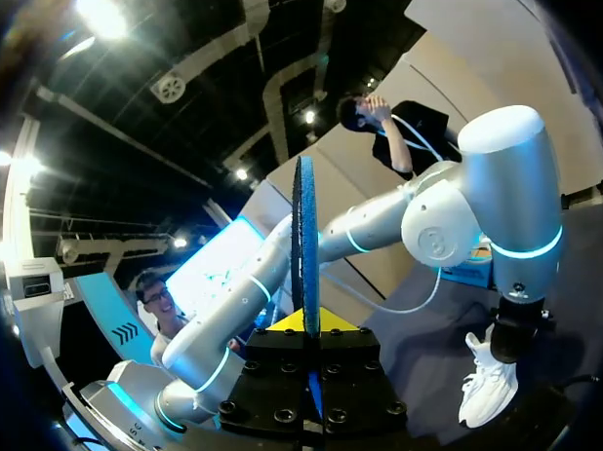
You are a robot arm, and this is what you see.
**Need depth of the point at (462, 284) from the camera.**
I'd estimate 1.7 ft.

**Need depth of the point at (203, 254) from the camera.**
I'd estimate 5.6 ft.

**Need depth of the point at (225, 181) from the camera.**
I'd estimate 19.3 ft.

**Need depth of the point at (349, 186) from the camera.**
I'd estimate 6.8 ft.

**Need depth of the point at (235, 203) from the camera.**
I'd estimate 20.1 ft.

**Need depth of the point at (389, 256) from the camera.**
I'd estimate 6.3 ft.

